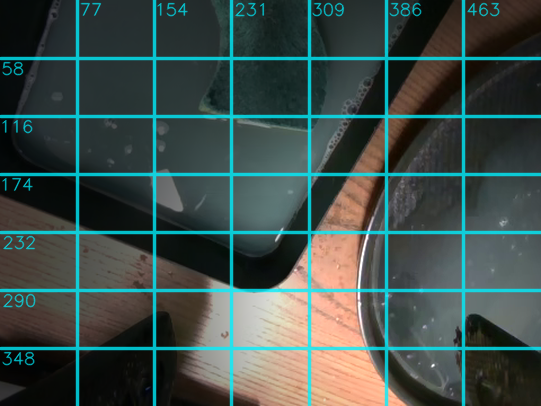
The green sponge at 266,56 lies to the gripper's left.
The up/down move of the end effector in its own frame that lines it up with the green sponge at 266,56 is 57 mm up.
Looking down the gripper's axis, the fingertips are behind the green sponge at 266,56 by 128 mm.
